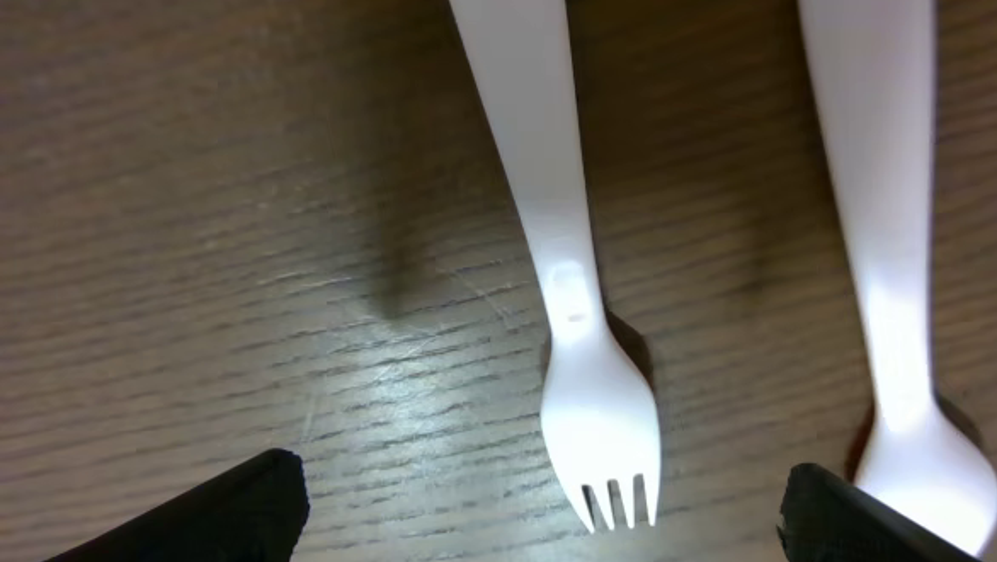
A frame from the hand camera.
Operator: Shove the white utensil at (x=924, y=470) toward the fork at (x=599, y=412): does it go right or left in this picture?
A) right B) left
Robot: B) left
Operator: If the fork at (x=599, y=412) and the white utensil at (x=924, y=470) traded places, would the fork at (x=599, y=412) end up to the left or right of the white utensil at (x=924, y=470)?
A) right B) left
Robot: A) right
